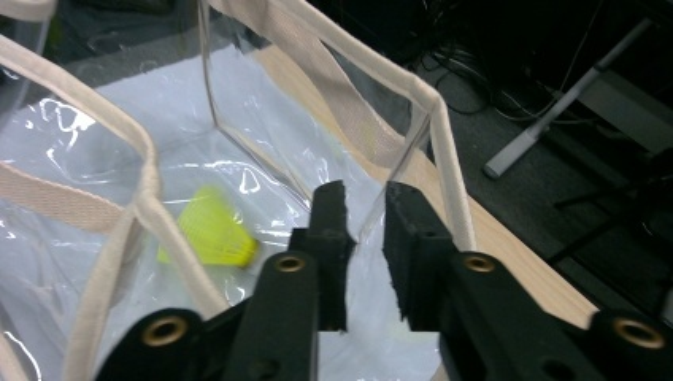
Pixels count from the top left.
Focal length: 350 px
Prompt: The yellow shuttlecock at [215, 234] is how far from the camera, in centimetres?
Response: approximately 29.4 centimetres

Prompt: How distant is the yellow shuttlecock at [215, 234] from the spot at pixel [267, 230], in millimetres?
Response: approximately 45 millimetres

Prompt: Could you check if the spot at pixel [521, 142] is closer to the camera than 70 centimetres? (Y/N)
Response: N

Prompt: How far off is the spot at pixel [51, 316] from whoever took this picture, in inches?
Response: approximately 9.5 inches

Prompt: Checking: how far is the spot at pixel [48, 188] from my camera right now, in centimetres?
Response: approximately 13.7 centimetres

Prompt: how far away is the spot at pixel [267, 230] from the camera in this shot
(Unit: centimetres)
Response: approximately 31.4 centimetres

